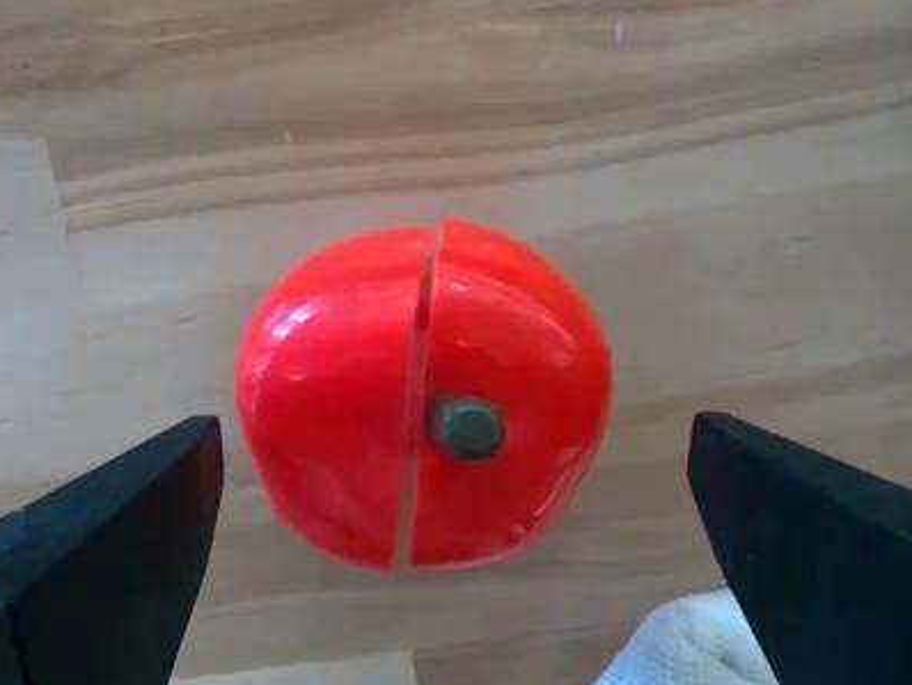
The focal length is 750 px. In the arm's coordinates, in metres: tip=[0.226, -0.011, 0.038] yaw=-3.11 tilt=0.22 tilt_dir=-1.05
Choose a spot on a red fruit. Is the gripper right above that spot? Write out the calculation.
Red fruit: pixel (422, 399)
Spot straight below the gripper: (460, 445)
Offset right in the picture ~ -0.005 m
Offset up in the picture ~ 0.007 m
Picture right, in the arm's axes = (cos(yaw), sin(yaw)) = (cos(-3.11), sin(-3.11)) = (-1.000, -0.032)
Picture up, in the arm's axes = (-sin(yaw), cos(yaw)) = (0.032, -1.000)
Move = offset right * picture right + offset up * picture up = -0.005 * (-1.000, -0.032) + 0.007 * (0.032, -1.000) = (0.005, -0.007) m
Target = tip + move = (0.226, -0.011) + (0.005, -0.007) = (0.231, -0.018) m
Distance to move = sqrt(0.005**2 + (-0.007)**2) = 0.009 m
Lined up (within 0.02 m)? 0.009 < 0.02, so yes
